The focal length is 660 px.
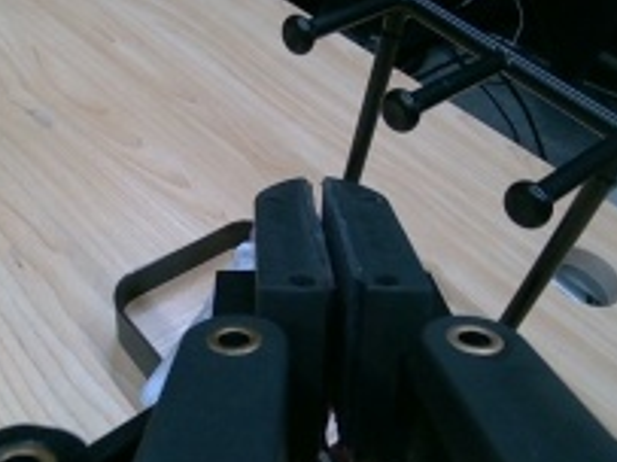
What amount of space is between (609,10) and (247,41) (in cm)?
124.0

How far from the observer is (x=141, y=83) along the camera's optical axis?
484 mm

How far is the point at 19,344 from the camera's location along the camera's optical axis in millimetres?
318

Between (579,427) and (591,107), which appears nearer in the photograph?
(579,427)

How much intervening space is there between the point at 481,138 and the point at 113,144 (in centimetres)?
27.5

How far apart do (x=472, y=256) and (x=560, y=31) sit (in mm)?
1485

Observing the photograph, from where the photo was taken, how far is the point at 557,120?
1.776m

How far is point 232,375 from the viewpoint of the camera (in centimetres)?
6.6

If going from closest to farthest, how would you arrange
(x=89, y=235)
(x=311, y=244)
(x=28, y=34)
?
(x=311, y=244), (x=89, y=235), (x=28, y=34)

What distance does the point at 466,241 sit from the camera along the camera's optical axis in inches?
17.03

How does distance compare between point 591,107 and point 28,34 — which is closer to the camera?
point 591,107

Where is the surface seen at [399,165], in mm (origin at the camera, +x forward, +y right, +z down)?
(474, 64, -47)

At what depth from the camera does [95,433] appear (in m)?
0.296

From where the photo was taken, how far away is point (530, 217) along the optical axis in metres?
0.169

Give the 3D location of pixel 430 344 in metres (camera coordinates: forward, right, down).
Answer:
(0.072, 0.013, 0.012)

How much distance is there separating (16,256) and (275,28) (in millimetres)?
321

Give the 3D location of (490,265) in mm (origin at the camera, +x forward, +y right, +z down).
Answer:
(420, 112, 21)

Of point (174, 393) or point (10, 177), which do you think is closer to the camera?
point (174, 393)

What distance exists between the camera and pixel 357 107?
514mm

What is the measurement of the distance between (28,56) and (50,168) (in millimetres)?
130

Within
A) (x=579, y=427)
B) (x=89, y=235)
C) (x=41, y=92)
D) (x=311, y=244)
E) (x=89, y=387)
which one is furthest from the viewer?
(x=41, y=92)

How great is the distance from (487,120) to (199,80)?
4.374 feet

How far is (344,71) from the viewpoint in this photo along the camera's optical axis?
0.546 metres
